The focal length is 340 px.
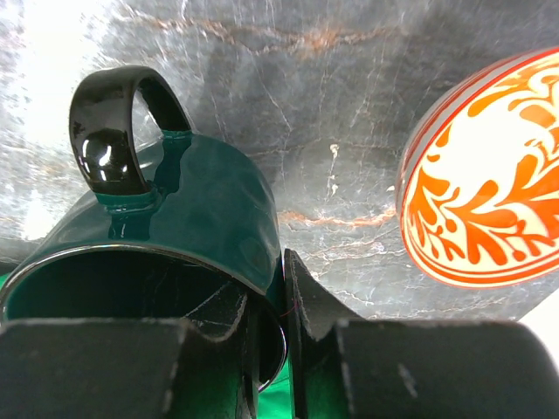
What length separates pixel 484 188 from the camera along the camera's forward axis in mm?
191

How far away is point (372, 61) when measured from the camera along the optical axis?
0.543 ft

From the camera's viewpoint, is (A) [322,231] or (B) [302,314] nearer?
(B) [302,314]

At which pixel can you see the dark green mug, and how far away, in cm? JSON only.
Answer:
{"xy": [201, 218], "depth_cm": 10.0}

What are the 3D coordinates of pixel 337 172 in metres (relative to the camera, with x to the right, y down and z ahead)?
(0.034, -0.022, 0.197)

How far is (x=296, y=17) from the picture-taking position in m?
0.152

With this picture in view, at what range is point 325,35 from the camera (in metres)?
0.157

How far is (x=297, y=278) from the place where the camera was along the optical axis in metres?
0.107

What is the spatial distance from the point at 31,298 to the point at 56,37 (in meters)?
0.114

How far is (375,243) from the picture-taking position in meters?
0.230

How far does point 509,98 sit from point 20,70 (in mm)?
229

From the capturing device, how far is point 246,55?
15.9 cm

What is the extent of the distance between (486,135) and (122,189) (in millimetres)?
176

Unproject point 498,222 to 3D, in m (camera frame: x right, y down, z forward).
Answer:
(0.123, 0.007, 0.189)

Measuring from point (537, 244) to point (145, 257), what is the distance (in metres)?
0.198

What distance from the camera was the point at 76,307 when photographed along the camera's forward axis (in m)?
0.125

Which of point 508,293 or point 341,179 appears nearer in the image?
point 341,179

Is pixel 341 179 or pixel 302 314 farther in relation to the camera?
pixel 341 179
